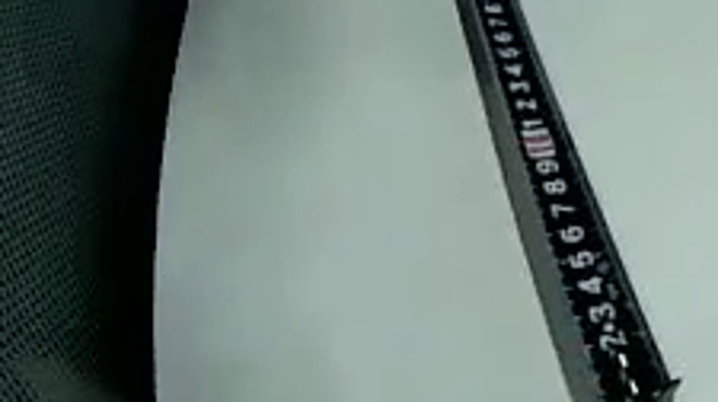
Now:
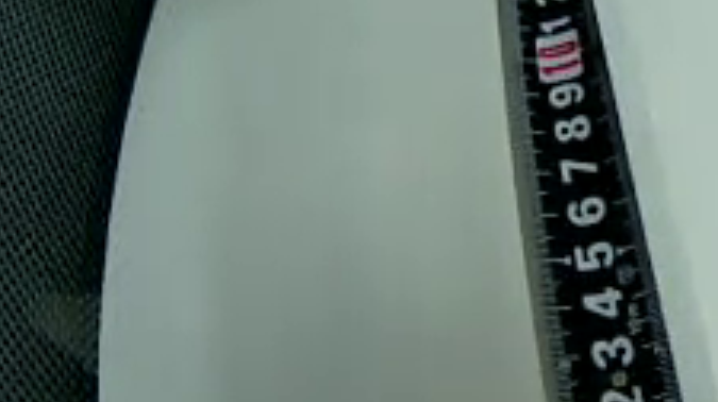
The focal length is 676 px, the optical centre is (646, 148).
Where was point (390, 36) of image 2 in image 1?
[396, 109]
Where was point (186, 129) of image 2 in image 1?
[225, 176]
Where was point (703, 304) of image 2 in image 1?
[639, 265]
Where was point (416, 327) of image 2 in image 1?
[444, 296]
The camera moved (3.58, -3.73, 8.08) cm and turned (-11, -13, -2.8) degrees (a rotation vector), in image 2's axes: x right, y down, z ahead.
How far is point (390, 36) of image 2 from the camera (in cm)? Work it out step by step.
In image 1: (396, 109)
Lens distortion: too large to triangulate
Depth ≈ 18.5 cm
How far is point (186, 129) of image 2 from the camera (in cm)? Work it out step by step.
In image 1: (225, 176)
Lens distortion: too large to triangulate
Depth ≈ 17.9 cm
